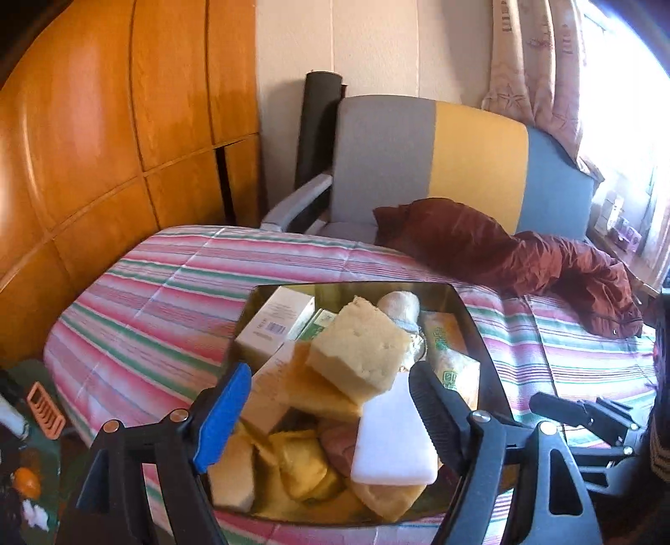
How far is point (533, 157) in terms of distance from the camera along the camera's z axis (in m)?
0.633

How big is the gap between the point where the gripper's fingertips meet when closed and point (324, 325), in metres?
0.174

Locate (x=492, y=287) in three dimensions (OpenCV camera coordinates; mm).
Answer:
(284, -7, 388)

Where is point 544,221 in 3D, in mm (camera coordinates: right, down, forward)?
(831, -270, 713)

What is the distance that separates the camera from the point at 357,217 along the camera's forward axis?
0.988 meters

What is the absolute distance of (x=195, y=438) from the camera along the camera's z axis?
6.3cm

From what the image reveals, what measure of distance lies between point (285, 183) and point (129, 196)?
85.5 centimetres

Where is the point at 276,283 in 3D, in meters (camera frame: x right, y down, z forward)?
(-0.088, -0.013, 0.418)

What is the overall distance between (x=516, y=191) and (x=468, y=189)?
0.200 metres

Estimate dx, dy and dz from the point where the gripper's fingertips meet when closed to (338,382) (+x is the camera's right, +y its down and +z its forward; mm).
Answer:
(7, 30, 46)

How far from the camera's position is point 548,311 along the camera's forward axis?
34.9 cm

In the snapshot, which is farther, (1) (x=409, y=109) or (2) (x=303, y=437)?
(1) (x=409, y=109)

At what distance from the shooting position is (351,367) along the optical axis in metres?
0.168

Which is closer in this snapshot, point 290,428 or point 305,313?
point 290,428

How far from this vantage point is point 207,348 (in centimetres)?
31.7

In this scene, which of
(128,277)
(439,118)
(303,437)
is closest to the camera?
(303,437)

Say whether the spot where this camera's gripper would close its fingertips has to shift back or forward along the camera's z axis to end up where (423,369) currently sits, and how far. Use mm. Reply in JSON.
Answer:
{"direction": "back", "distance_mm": 30}

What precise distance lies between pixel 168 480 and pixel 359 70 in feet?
4.332

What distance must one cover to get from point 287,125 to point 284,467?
1364mm

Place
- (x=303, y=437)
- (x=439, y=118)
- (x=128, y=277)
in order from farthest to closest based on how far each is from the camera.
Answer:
(x=439, y=118)
(x=128, y=277)
(x=303, y=437)

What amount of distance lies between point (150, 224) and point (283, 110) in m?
0.851

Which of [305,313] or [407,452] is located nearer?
[407,452]

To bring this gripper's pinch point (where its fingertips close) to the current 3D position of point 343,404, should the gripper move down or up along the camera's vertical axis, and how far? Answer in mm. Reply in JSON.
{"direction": "down", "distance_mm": 47}

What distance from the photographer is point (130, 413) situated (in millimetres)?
228

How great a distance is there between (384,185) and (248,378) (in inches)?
36.42

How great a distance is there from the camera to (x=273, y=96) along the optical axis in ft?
3.331

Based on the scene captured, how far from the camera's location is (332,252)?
19.02 inches
